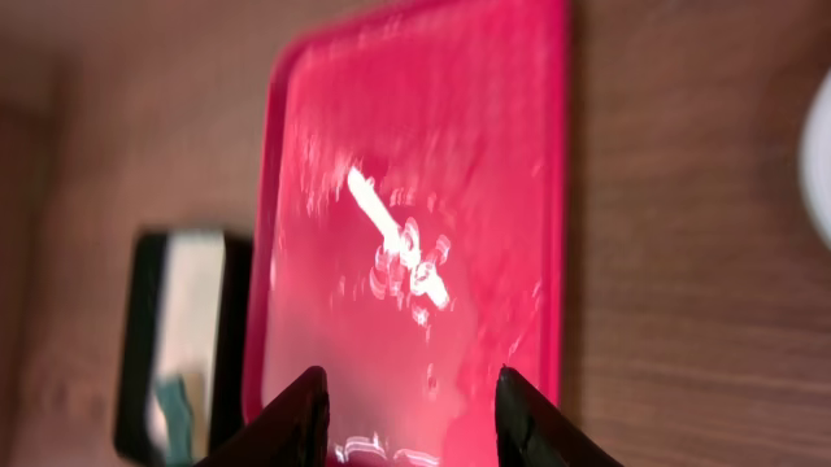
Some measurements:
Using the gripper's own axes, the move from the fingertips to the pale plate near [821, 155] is 210 mm right, 18 mm up and 142 mm forward.
